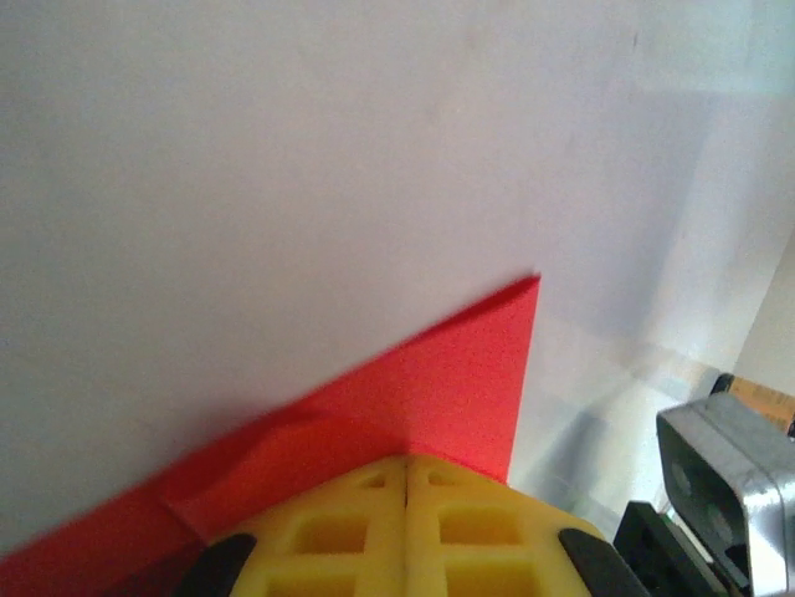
Operator: sideways move needed to align with the red paper at (442, 394) in cm?
Robot: 0.7 cm to the right
Operator: How far forward until the jaws are level with the red paper at (442, 394) in cm?
Robot: 0.7 cm
Operator: From the end effector's own viewpoint, up or down to point at the red paper at (442, 394)?
Robot: up
